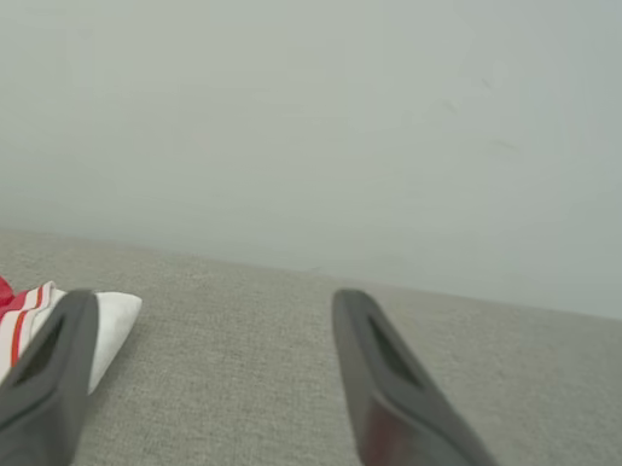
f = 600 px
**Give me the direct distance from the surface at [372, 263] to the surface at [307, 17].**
My estimate is 24.8 cm.

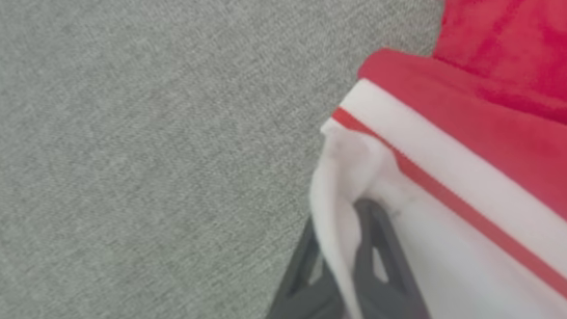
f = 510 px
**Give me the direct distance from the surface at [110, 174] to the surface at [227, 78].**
My estimate is 4.9 cm.

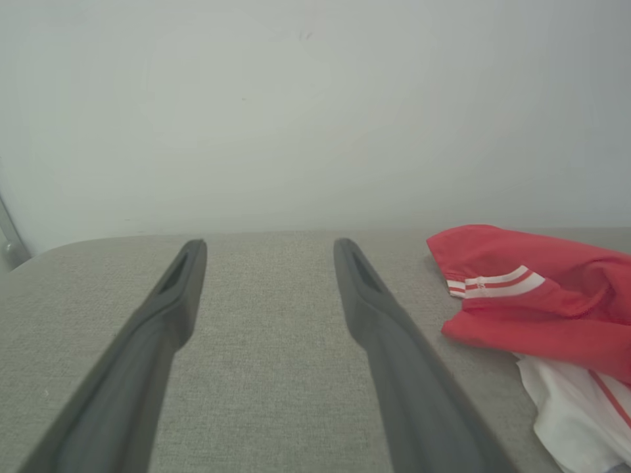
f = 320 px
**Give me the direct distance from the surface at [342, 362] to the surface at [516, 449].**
My estimate is 11.3 cm.

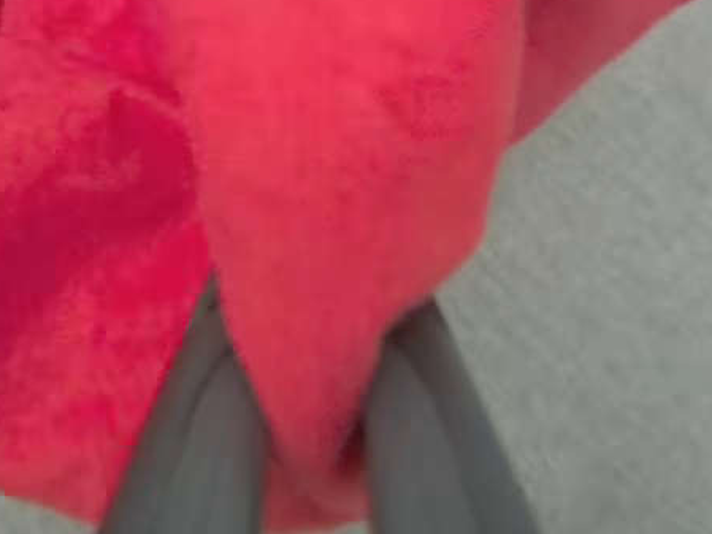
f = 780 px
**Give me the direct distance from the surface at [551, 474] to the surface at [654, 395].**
My estimate is 3.6 cm.

